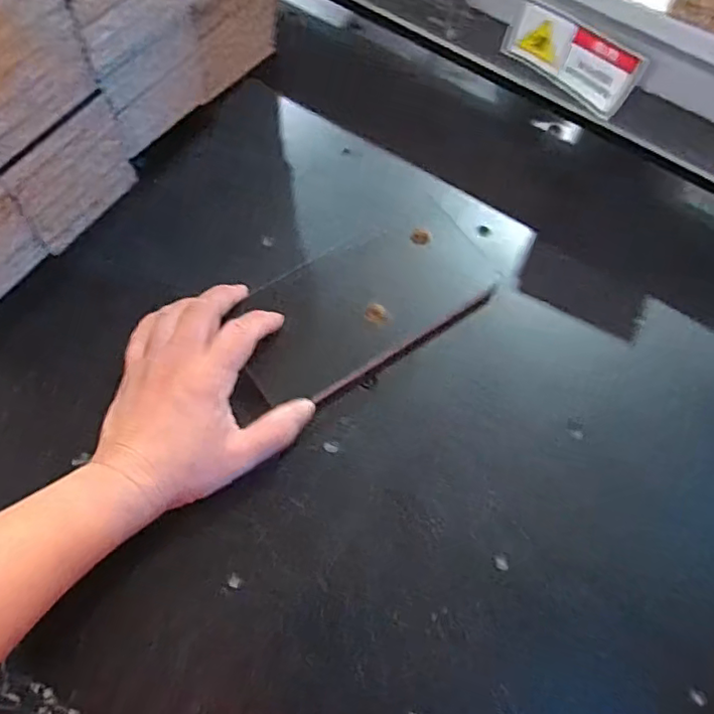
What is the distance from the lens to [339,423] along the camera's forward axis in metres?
0.405

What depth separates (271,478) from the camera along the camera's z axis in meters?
0.382

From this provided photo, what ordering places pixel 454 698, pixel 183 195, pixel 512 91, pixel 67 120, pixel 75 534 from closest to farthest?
pixel 75 534 → pixel 454 698 → pixel 67 120 → pixel 183 195 → pixel 512 91

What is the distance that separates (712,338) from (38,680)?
0.512m

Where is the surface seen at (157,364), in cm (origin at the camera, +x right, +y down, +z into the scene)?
(-12.7, 0.5, 36.9)

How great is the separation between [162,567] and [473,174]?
0.450 metres

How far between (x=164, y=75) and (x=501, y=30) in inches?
10.42

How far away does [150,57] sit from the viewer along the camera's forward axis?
413mm

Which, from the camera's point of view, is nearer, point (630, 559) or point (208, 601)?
point (208, 601)

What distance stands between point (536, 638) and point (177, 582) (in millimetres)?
219

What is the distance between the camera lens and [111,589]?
1.154 feet

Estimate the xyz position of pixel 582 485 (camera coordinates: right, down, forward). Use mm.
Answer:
(145, 86, 401)

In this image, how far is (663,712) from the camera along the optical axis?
35.2cm

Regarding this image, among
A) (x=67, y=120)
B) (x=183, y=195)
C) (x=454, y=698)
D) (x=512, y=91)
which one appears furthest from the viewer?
(x=512, y=91)

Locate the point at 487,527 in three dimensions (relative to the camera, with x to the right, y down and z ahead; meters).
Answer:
(0.081, 0.110, 0.385)

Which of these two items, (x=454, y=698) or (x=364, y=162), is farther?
(x=364, y=162)

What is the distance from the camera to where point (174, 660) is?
0.340m

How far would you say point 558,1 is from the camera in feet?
1.481

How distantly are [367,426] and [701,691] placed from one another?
0.818ft

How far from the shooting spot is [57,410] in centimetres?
39.6

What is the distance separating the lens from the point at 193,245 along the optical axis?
450 mm

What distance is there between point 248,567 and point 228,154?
0.327 metres

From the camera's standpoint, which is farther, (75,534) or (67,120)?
(67,120)
